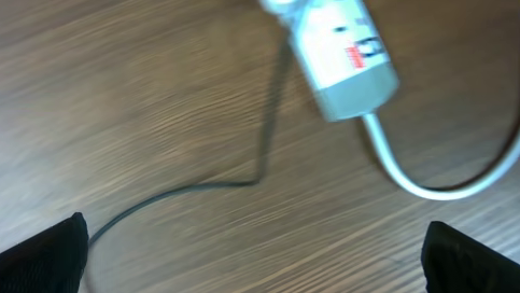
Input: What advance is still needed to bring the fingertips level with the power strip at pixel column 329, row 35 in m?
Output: about 0.217m
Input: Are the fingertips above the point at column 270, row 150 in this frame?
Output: no
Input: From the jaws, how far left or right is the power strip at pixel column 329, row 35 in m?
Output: right 0.060m
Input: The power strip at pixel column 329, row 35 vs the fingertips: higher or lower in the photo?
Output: higher
